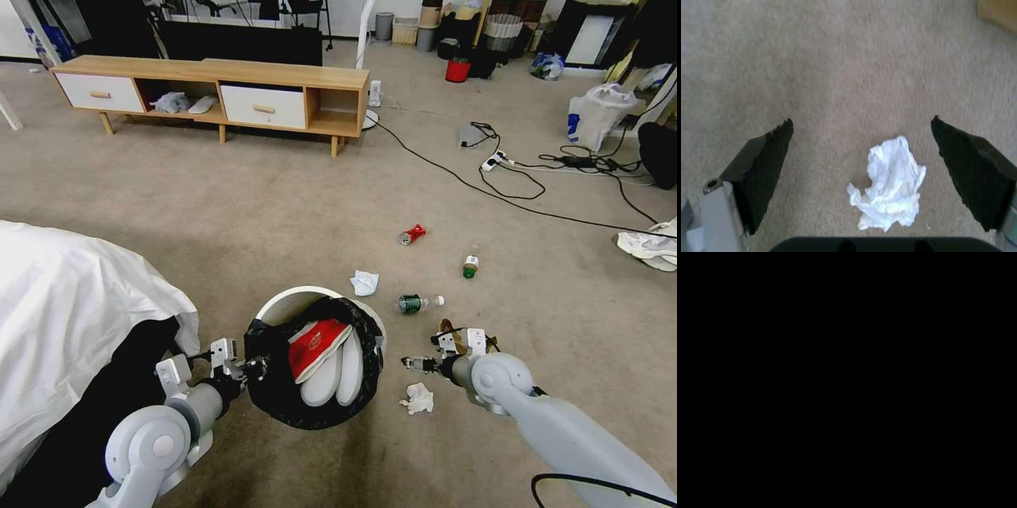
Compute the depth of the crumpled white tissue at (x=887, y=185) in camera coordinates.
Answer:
0.21 meters
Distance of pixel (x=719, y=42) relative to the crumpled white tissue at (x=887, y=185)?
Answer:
0.33 meters
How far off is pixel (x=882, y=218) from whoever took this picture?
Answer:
0.20 meters
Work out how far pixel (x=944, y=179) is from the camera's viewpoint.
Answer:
0.21 meters
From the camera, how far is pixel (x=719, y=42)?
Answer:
0.30 meters
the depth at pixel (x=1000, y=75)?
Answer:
0.20 meters
